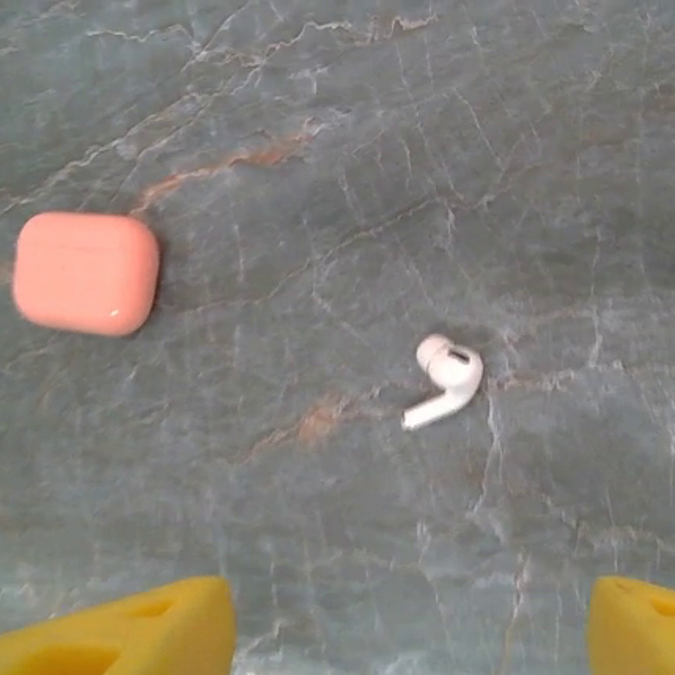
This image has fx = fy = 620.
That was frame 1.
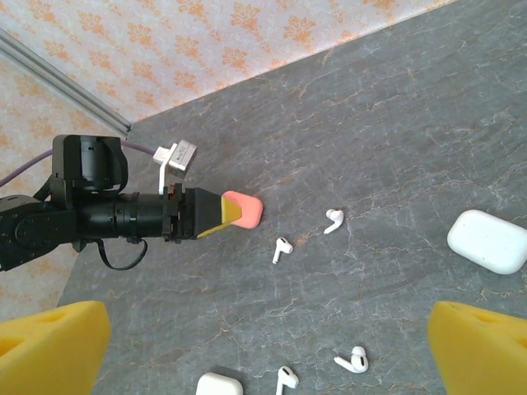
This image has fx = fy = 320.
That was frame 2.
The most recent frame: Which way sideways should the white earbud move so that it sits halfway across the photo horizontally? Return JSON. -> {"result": "left"}
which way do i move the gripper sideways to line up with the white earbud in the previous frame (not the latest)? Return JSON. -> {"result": "right"}
